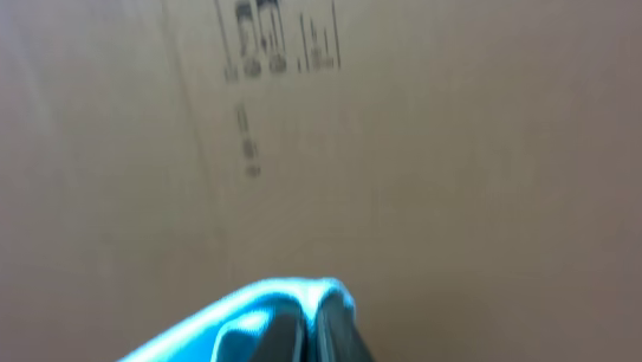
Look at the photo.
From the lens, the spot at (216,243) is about 43 centimetres away.
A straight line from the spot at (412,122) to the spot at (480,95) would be 7 centimetres long.
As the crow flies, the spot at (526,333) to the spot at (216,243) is 39 centimetres.
